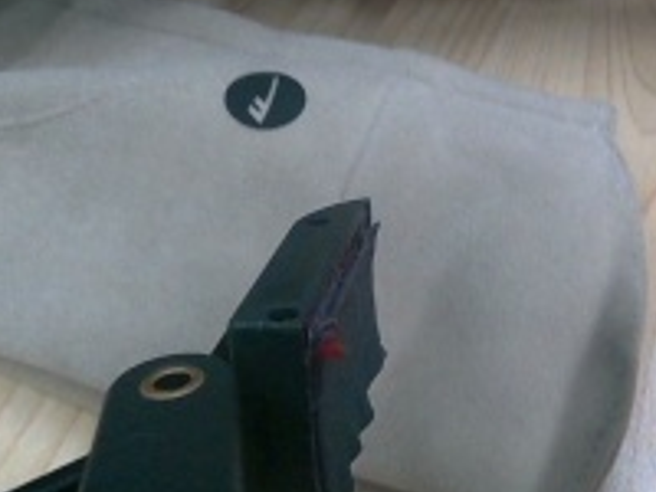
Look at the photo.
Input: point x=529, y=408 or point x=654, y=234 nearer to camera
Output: point x=529, y=408
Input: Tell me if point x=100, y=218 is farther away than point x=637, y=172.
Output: No.
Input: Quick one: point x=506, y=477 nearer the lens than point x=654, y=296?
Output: Yes.
